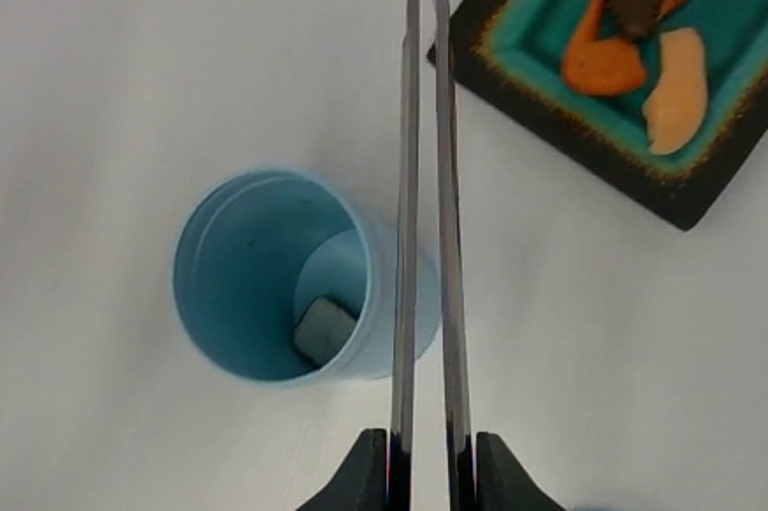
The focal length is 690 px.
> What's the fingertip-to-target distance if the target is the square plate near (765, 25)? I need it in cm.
39.8 centimeters
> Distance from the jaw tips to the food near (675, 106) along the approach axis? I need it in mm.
303 millimeters
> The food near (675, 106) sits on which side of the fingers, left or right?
Right
